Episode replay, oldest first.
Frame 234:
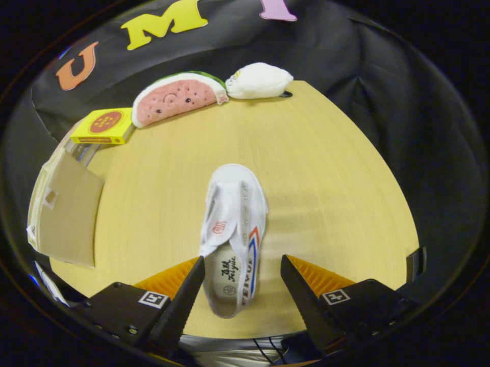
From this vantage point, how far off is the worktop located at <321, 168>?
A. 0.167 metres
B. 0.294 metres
B
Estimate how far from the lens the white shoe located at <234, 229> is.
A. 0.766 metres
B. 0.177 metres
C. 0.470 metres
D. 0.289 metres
B
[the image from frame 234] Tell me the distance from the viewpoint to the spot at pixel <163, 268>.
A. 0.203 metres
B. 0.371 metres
A
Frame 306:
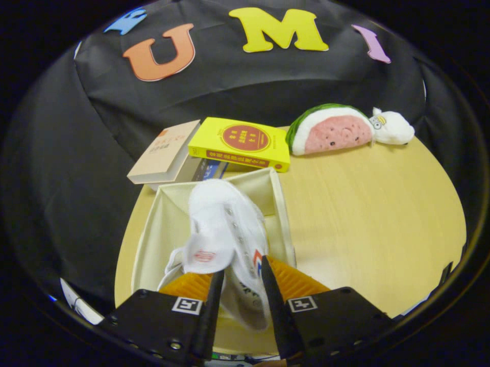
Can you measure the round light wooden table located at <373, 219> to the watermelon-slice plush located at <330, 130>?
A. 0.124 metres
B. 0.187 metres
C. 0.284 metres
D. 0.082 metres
C
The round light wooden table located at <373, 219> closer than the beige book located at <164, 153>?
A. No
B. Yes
B
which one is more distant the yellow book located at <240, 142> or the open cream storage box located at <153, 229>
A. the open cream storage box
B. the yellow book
B
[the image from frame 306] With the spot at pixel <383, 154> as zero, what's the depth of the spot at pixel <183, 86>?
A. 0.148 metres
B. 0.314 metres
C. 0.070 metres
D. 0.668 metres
A
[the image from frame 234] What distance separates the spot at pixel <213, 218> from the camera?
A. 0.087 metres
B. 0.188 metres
B
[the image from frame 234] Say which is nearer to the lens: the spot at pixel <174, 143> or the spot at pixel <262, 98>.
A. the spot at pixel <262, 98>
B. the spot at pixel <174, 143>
B
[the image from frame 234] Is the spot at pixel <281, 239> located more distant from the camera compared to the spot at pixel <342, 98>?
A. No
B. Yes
A
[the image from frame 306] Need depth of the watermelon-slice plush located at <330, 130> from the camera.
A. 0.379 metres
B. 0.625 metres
A
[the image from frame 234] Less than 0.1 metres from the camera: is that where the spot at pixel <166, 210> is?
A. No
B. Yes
A
